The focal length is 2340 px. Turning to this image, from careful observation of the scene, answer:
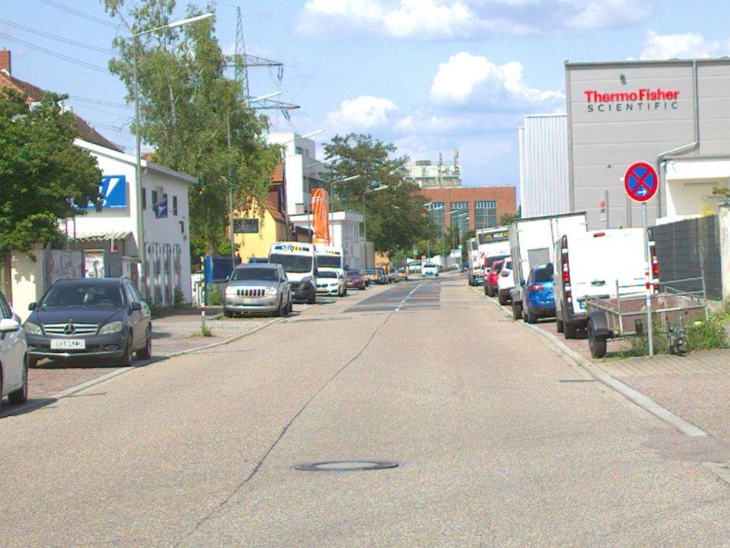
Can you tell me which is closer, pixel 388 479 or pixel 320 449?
pixel 388 479

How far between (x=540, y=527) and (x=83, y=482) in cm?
483

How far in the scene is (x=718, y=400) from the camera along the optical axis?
24.1 metres

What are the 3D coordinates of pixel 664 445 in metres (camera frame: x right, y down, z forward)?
(2.44, 1.39, 18.96)

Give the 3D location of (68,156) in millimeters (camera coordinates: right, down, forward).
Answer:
(-6564, -2599, 52236)

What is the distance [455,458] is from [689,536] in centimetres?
528

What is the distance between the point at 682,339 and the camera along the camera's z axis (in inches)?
1352

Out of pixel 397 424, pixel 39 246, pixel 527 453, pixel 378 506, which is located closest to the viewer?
pixel 378 506

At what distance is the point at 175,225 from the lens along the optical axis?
7466 cm

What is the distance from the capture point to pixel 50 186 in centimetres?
5253

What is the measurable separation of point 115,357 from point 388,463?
2117cm

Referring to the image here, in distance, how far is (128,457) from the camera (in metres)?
19.2

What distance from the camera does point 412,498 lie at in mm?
15302

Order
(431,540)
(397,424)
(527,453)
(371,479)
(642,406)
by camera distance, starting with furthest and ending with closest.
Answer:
1. (642,406)
2. (397,424)
3. (527,453)
4. (371,479)
5. (431,540)

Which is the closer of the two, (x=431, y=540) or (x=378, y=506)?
(x=431, y=540)

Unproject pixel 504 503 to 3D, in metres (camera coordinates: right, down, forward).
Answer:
(0.89, 1.45, 14.88)

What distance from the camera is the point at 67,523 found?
1439 centimetres

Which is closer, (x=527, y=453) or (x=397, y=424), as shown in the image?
(x=527, y=453)

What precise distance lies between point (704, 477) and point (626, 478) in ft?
1.80

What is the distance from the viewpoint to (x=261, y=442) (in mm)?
20273

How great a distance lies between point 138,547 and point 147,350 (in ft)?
82.6

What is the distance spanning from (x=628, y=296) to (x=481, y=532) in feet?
80.2

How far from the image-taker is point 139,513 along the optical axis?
49.0 ft
